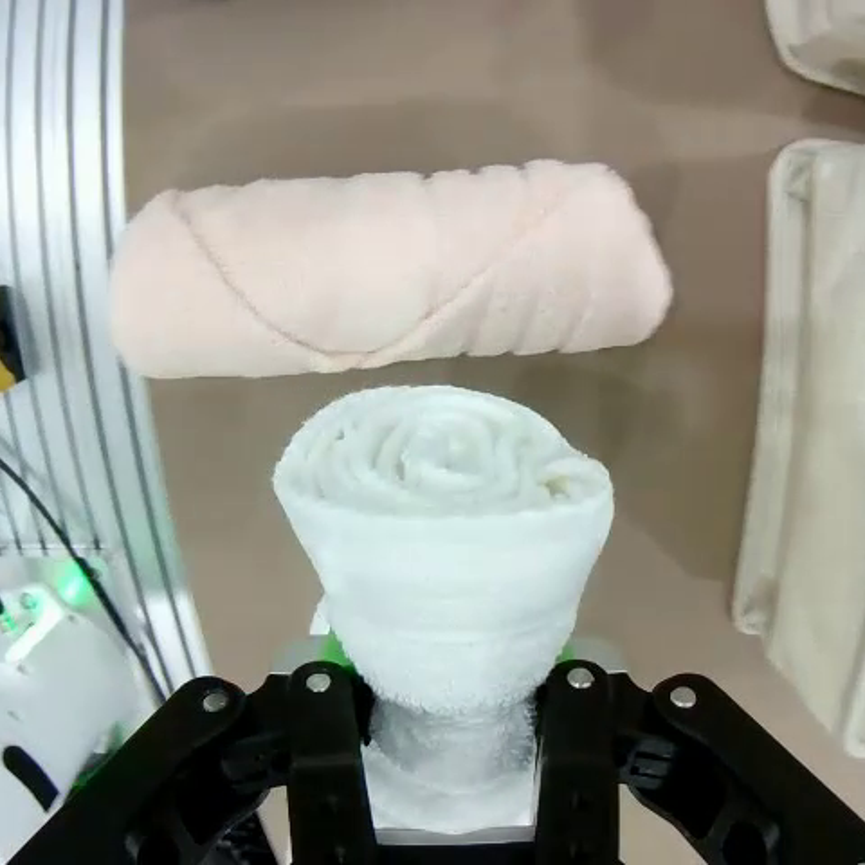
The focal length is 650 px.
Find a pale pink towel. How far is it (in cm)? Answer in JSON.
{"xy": [267, 278], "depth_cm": 22.1}
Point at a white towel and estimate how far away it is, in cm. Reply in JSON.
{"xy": [447, 514], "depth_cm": 9.7}
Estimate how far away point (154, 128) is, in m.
0.263
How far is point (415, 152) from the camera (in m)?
0.274
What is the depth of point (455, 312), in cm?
23.7
